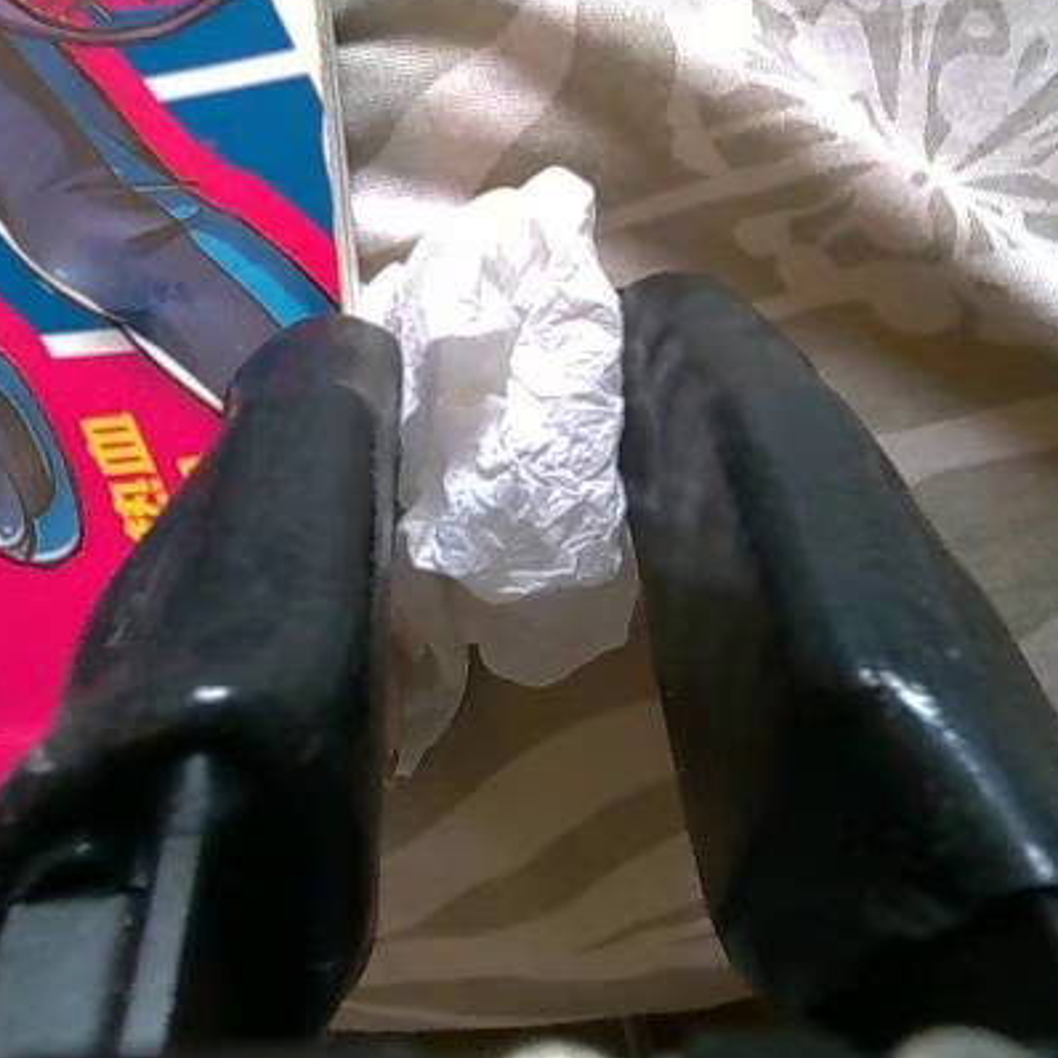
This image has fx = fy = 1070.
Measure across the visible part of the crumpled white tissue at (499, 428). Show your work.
Actual span ~ 5.4 cm
Edge pixels: (484, 194), (517, 682)
Span in pixels = sqrt((517 - 484)**2 + (682 - 194)**2) = 489 px
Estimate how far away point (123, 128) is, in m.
0.108
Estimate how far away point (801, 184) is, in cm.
11.3
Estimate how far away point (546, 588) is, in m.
0.099
